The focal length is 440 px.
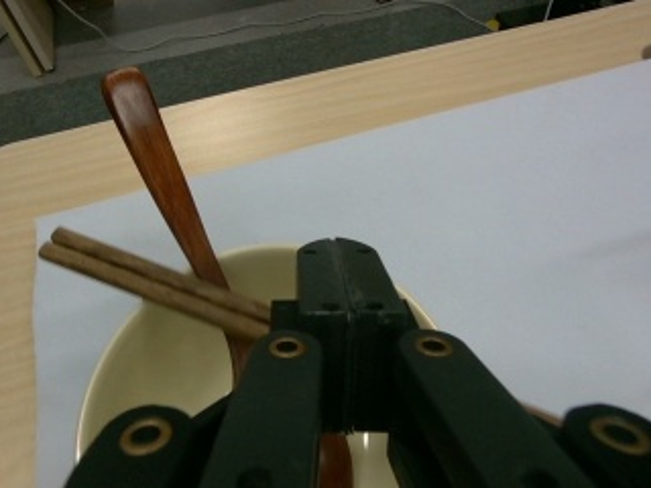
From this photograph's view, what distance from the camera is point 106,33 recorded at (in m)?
1.483

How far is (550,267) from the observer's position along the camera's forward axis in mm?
245

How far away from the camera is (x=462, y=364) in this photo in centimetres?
6.8

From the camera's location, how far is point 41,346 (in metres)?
0.214

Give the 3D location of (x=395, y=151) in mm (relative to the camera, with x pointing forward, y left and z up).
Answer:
(290, -45, 60)

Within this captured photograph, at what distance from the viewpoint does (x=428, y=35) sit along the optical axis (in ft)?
4.915

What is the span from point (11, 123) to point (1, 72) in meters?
0.279

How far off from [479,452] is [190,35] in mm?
1685

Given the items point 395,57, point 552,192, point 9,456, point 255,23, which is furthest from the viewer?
point 255,23

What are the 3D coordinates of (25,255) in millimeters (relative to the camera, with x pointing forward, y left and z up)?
(264, 189, -7)

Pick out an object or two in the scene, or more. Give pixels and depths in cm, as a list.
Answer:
- brown spoon [163, 177]: 15.5 cm

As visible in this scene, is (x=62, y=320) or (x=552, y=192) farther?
(x=552, y=192)

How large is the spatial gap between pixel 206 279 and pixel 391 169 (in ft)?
0.534

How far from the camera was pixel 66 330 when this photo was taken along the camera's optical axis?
0.219 meters

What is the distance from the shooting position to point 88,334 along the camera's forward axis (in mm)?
218

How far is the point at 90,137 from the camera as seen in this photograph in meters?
0.322

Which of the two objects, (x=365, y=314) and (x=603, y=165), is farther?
(x=603, y=165)

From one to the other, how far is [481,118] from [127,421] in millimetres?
304
